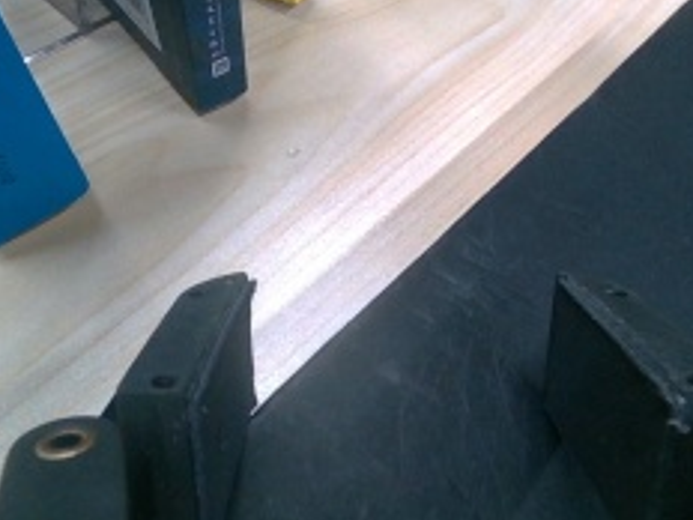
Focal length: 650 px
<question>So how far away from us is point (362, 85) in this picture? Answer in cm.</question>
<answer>19.9 centimetres</answer>
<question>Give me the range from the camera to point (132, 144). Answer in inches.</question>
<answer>6.8 inches</answer>
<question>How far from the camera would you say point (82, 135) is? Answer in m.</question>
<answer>0.173 metres</answer>
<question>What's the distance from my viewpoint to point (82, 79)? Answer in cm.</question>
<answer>18.4 centimetres</answer>
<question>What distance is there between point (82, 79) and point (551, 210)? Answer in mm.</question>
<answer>133 millimetres</answer>
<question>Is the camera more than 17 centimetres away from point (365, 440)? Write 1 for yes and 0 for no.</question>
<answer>0</answer>
